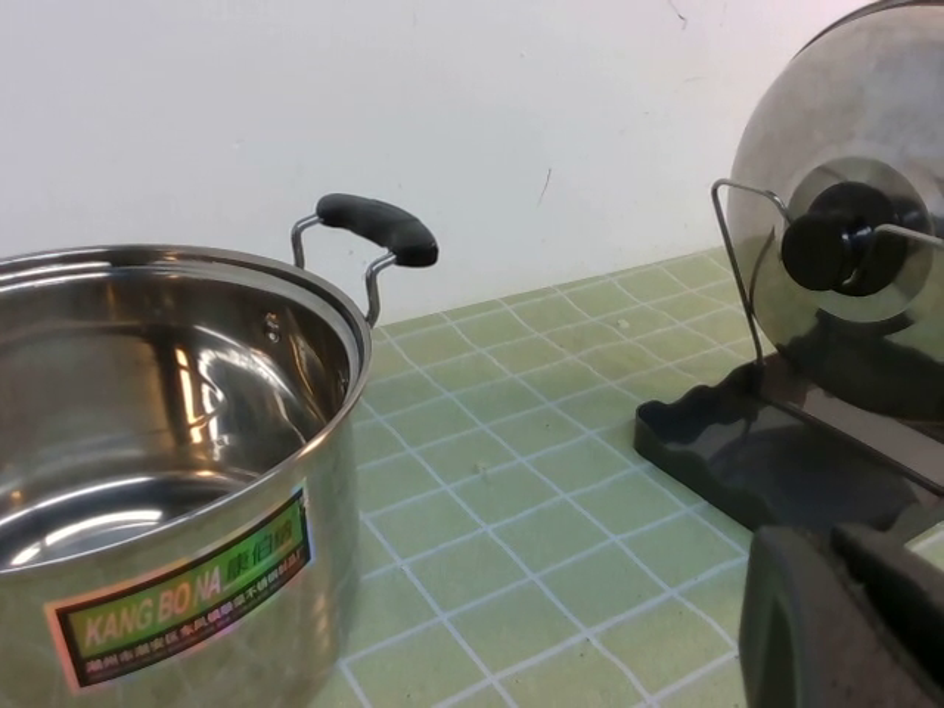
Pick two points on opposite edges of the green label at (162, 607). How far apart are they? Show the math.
Real size: about 8.4 cm
Edge pixels: (68, 652), (309, 538)
Apparent size = sqrt((309 - 68)^2 + (652 - 538)^2) = 267 px
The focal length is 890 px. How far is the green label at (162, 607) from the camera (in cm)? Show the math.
Distance = focal length * real size / apparent size = 890 * 8.4 / 267 = 28.0 cm
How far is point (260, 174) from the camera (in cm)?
57.3
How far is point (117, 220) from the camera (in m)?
0.54
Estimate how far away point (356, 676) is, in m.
0.38
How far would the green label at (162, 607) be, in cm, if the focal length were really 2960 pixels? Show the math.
Distance = focal length * real size / apparent size = 2960 * 8.4 / 267 = 93.1 cm
